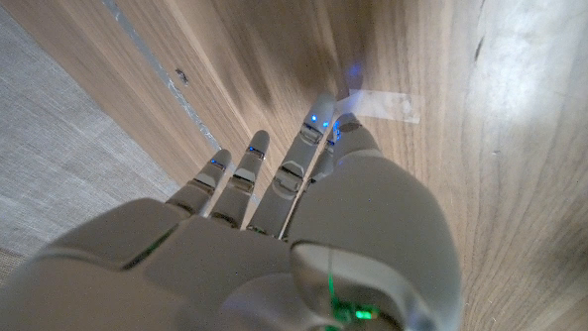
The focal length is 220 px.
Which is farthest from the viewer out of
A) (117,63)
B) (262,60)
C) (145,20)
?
(117,63)

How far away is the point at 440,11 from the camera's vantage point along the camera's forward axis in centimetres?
10.8

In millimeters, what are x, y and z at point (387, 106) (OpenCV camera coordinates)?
(62, -36, 151)

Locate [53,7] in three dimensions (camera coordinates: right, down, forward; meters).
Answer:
(-0.272, -0.164, 0.252)

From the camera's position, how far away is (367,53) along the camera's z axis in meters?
0.134

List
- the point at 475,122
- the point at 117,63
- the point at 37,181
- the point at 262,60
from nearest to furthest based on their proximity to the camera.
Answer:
1. the point at 475,122
2. the point at 262,60
3. the point at 117,63
4. the point at 37,181

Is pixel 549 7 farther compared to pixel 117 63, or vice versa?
pixel 117 63

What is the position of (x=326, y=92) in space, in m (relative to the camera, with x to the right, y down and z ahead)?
(0.024, -0.049, 0.164)

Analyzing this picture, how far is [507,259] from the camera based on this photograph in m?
0.195

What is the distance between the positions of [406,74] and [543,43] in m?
0.053

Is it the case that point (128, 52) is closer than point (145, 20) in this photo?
No

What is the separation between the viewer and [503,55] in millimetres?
108

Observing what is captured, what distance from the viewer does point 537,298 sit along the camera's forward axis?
0.211 meters

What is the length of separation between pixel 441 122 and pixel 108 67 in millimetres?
375

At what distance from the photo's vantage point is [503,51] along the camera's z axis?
0.107 m

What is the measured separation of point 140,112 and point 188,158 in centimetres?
9.2

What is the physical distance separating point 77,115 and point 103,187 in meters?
0.123

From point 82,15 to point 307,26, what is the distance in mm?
260

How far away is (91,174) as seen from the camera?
0.392m

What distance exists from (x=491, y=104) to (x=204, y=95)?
23.2 cm

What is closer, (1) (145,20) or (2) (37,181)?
(1) (145,20)

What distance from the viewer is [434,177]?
0.563ft

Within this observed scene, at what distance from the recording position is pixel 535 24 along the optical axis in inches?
3.82
